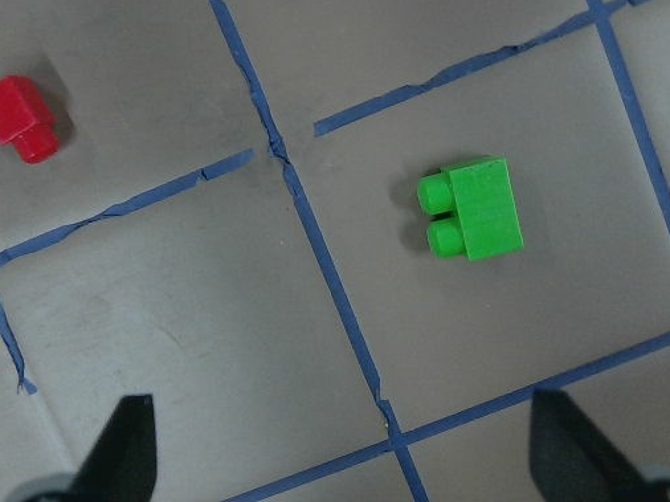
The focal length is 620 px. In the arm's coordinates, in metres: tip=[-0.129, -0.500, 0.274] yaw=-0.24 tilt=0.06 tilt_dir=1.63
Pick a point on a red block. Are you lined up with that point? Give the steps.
Red block: pixel (16, 114)
Going straight down, the gripper lands at: (319, 243)
Gap right in the image: about -0.198 m
Gap up in the image: about 0.095 m
Image right, in the arm's axes = (cos(yaw), sin(yaw)) = (cos(-0.24), sin(-0.24)) = (0.971, -0.238)
Image up, in the arm's axes = (-sin(yaw), cos(yaw)) = (0.238, 0.971)
Move = gap right * image right + gap up * image up = -0.198 * (0.971, -0.238) + 0.095 * (0.238, 0.971) = (-0.170, 0.139) m
New position = tip + move = (-0.129, -0.500) + (-0.170, 0.139) = (-0.299, -0.361) m
Length of the move = sqrt((-0.170)^2 + 0.139^2) = 0.220 m
Lined up (within 0.02 m)? 0.220 >= 0.02, so no
